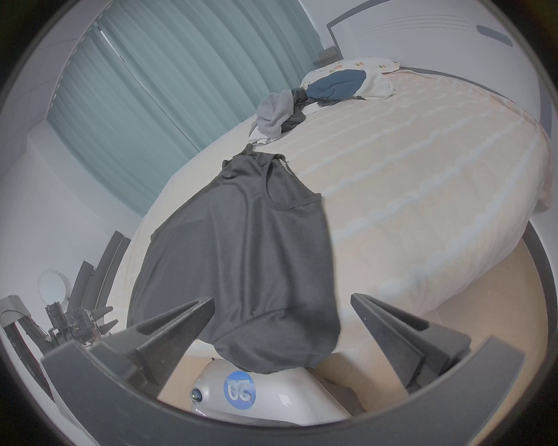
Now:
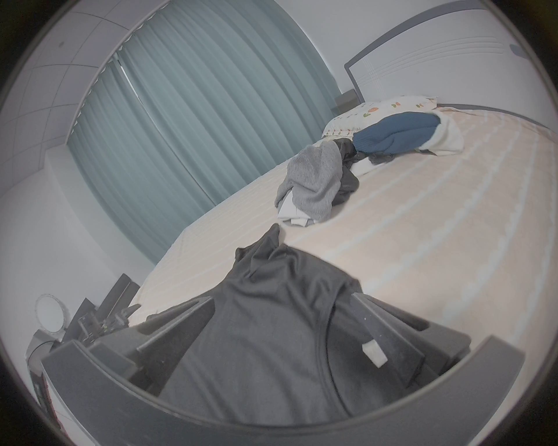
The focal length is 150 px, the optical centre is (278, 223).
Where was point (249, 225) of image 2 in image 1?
[230, 153]
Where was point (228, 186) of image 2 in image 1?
[212, 135]
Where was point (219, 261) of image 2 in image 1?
[208, 177]
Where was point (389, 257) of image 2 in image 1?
[302, 147]
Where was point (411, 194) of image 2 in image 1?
[330, 120]
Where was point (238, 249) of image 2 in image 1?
[224, 161]
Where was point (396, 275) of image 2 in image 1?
[303, 152]
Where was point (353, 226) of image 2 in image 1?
[291, 138]
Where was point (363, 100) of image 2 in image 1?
[341, 57]
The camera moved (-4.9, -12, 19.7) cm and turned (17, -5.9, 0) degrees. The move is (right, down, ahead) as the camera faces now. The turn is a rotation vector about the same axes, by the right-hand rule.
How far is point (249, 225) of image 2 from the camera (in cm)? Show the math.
In image 1: (230, 153)
Lens distortion: too large to triangulate
Depth ≈ 49.1 cm
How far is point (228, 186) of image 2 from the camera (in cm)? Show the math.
In image 1: (212, 135)
Lens distortion: too large to triangulate
Depth ≈ 148.0 cm
